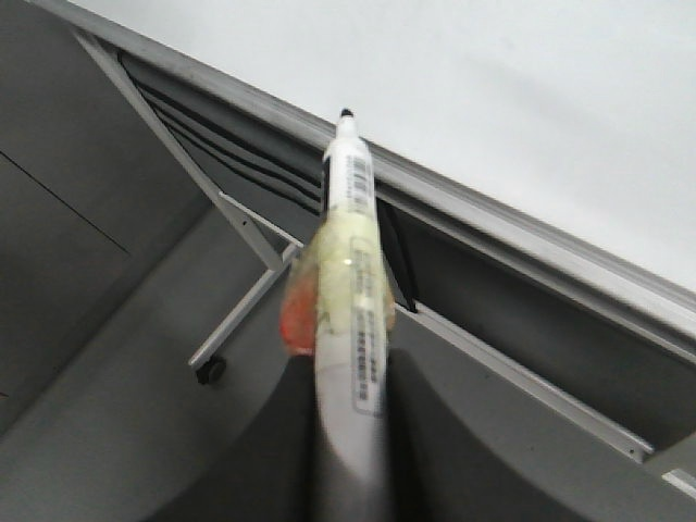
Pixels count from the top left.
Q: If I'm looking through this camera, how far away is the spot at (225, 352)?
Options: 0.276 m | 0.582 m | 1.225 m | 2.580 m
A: 1.225 m
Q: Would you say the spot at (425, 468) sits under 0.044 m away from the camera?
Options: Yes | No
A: No
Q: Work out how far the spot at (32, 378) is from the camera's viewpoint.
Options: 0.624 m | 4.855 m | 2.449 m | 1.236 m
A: 1.236 m
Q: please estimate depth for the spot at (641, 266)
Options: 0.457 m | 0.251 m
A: 0.251 m
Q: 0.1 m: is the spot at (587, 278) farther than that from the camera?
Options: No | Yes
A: Yes
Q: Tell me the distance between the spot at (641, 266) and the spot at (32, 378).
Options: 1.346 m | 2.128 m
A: 1.346 m
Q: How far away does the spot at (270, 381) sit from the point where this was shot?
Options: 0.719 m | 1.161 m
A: 1.161 m
